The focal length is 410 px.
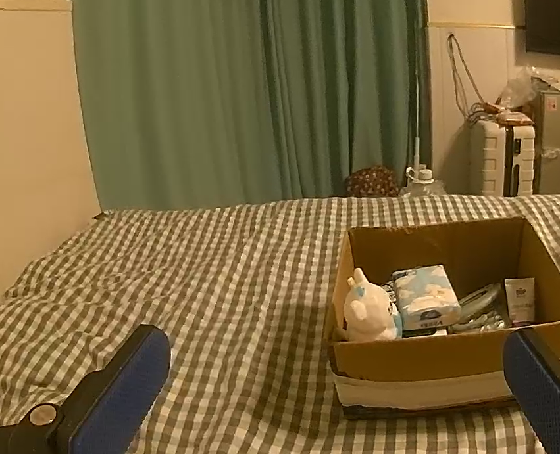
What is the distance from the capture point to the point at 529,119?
5.312 feet

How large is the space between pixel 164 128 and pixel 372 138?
4.902 ft

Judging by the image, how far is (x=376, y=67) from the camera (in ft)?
7.201

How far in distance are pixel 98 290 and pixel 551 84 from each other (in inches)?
84.76

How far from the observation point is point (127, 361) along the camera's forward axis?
0.088 meters

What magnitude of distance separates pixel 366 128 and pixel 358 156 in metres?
0.183

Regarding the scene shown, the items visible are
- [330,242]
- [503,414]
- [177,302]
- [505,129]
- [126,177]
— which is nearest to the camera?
[503,414]

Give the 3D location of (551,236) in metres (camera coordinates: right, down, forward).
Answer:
(0.403, 0.018, 0.508)

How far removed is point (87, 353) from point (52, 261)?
0.254 metres

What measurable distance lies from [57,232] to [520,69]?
2.276 m

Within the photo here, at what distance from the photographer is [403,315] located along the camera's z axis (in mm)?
330

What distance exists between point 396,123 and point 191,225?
5.955ft

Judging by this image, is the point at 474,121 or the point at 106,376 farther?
the point at 474,121

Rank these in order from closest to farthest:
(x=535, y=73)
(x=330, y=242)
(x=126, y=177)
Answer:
(x=330, y=242), (x=126, y=177), (x=535, y=73)

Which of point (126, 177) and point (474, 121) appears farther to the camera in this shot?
point (474, 121)

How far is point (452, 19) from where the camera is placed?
1.890 metres

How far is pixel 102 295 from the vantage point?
0.534 metres

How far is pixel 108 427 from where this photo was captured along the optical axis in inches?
2.95

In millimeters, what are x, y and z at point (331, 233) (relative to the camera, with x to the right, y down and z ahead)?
(83, 11, 646)

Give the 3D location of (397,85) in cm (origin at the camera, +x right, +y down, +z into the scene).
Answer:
(66.5, -82.3, 216.3)

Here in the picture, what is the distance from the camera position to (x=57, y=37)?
689 millimetres

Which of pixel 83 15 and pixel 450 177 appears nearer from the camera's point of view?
pixel 83 15

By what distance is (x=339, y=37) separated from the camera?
212.2cm
